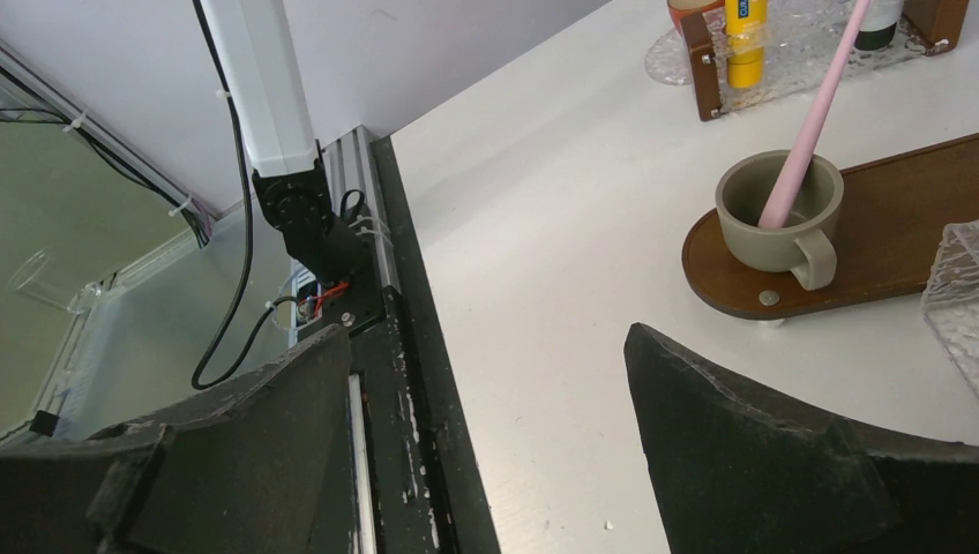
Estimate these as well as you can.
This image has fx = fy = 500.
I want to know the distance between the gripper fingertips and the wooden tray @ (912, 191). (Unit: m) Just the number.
0.318
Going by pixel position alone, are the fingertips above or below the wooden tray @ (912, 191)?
below
